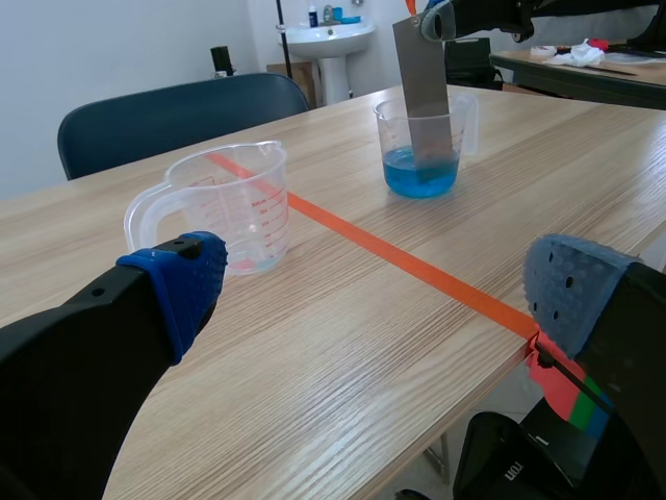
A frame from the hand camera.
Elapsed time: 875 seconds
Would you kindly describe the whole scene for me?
Two clear plastic measuring cups stand on a light wood-grain table with a strip of orange tape across it, and one of them holds blue liquid with a flat metallic tool in it. Black gripper fingers with blue tips reach in from the lower edges. A dark chair, a white sink and another table are visible in the background.
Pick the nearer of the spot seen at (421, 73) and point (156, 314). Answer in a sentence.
Point (156, 314) is in front.
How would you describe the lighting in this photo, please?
Fairly bright, even indoor lighting.
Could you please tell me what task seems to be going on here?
A robot appears to be handling or stirring blue liquid in a clear measuring cup with a flat tool.
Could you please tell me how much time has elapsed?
875 seconds
